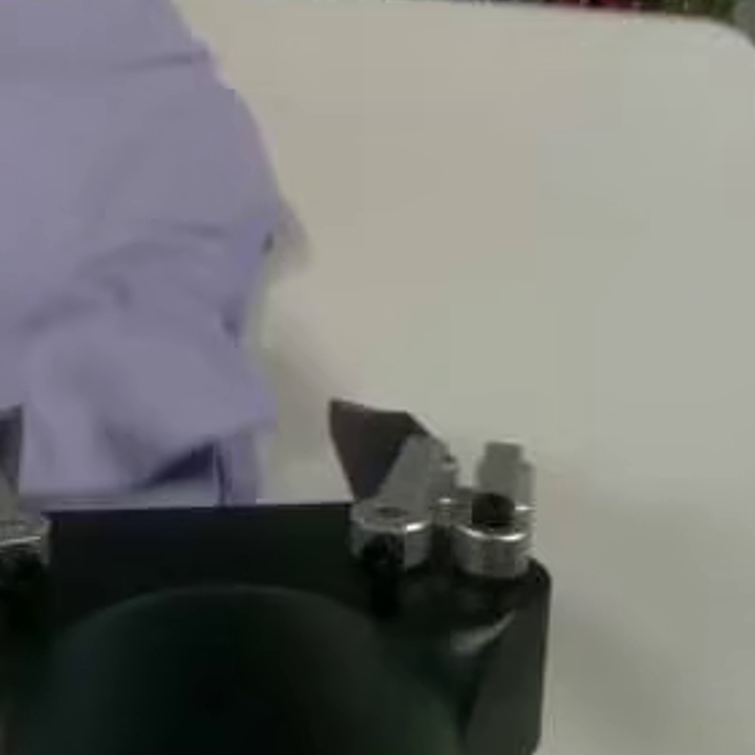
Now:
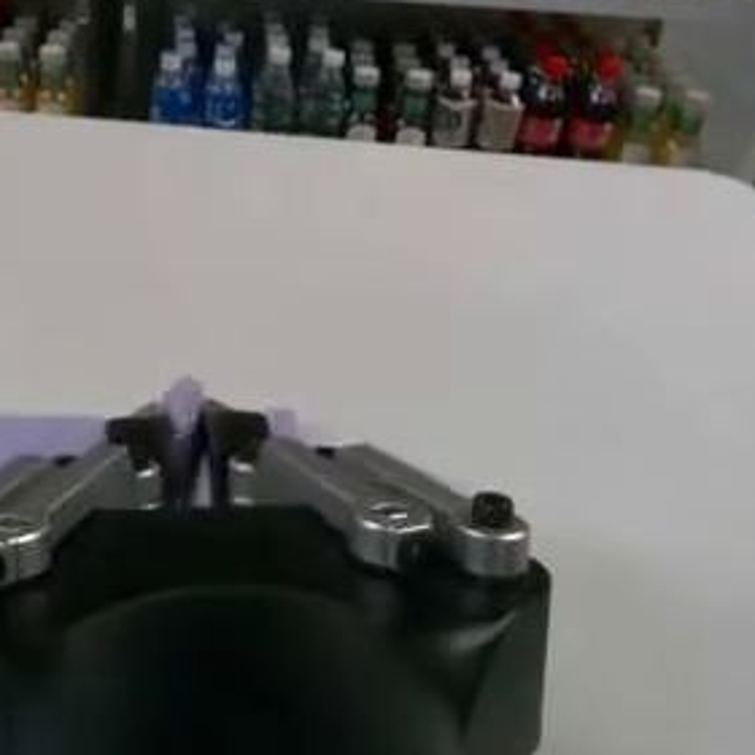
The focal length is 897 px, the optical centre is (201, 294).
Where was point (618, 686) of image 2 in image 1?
[513, 442]
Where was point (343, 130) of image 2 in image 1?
hidden
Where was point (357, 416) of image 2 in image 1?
[305, 225]
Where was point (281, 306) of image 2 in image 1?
[246, 133]
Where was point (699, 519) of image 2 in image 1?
[619, 314]
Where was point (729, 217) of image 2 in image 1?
[710, 60]
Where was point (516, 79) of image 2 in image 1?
out of view
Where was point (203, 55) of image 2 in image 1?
out of view
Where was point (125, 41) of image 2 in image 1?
out of view
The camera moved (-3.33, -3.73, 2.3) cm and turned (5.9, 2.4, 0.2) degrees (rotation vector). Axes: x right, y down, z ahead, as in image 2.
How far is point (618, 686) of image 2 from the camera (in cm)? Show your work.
In image 1: (513, 442)
Lens distortion: small
Without the rotation = (513, 442) rotated by (-5.9, -2.4, -0.2) degrees = (479, 535)
Parallax in y = 535 − 686 = -151 px
Pixels from centre = 535 − 294 = 241 px
Depth = (focal length × move down − pixels from centre × move ahead) / parallax = (897 × (-3.73) − 241 × 2.3) / (-151) = (-3345.81 − 554.3) / (-151) = -3900.11 / (-151) = 25.8 cm
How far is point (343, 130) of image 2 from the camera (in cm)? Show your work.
In image 1: hidden, so can't triangulate
Depth ≈ 141.1 cm
